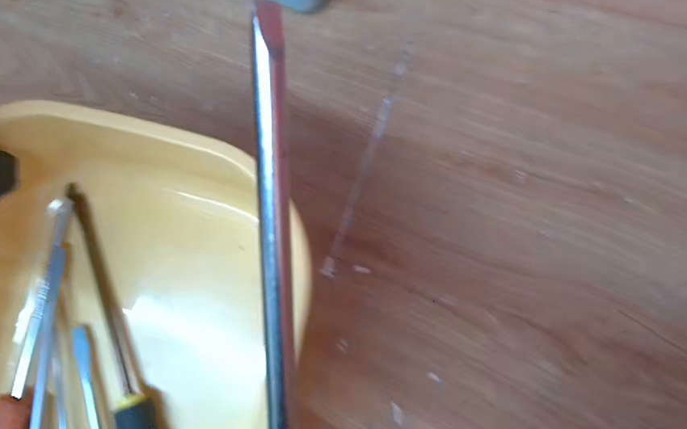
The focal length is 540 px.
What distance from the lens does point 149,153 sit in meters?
0.25

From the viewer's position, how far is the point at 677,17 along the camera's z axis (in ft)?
1.26

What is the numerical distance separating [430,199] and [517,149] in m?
0.06

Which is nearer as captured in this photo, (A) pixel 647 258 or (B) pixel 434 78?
(A) pixel 647 258

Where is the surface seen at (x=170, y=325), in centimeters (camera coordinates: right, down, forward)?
(-8.7, 5.1, 26.2)

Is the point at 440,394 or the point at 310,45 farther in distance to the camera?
the point at 310,45

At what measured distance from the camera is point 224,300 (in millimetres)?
260

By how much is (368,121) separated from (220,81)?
120mm

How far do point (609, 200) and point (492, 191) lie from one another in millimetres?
64

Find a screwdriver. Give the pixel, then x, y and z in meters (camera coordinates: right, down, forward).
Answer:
[271, 241], at (-0.012, 0.004, 0.085)

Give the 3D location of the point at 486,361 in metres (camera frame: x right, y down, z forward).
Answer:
(0.073, 0.072, 0.295)

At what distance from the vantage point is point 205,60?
416mm

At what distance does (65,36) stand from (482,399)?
16.49 inches

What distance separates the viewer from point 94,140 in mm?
250

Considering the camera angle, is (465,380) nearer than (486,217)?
Yes

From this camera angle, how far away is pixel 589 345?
294 millimetres

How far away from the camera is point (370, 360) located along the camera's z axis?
0.983 feet

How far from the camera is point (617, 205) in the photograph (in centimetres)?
32.8
